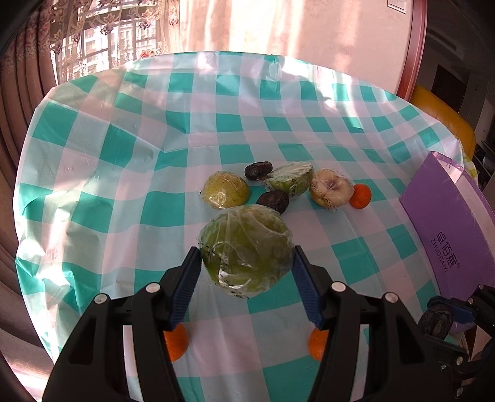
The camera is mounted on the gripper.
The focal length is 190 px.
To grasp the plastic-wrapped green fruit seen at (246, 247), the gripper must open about 52 millimeters.
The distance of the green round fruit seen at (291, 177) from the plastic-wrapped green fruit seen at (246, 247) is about 147 millimeters.
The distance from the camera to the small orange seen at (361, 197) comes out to 234 millimeters.
